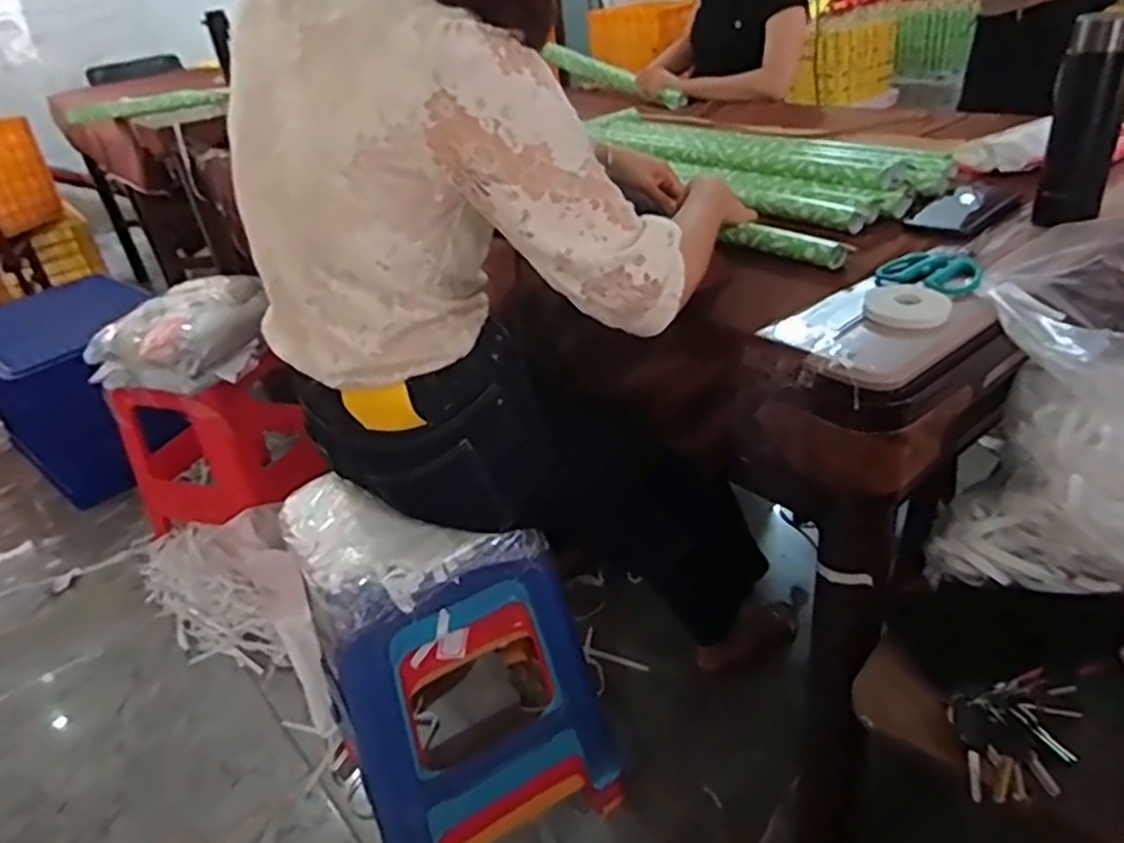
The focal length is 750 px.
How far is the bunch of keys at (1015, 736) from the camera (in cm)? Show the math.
Edge pixels: (946, 714), (1082, 714)
True span: about 11.2 cm
Apparent span = 1082 - 946 = 136 px
Distance from the camera = focal length * true span / apparent span = 750 * 11.2 / 136 = 61.8 cm
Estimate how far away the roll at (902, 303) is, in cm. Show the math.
Edge pixels: (863, 305), (952, 305)
True span: about 8.4 cm
Apparent span = 952 - 863 = 89 px
Distance from the camera = focal length * true span / apparent span = 750 * 8.4 / 89 = 70.8 cm
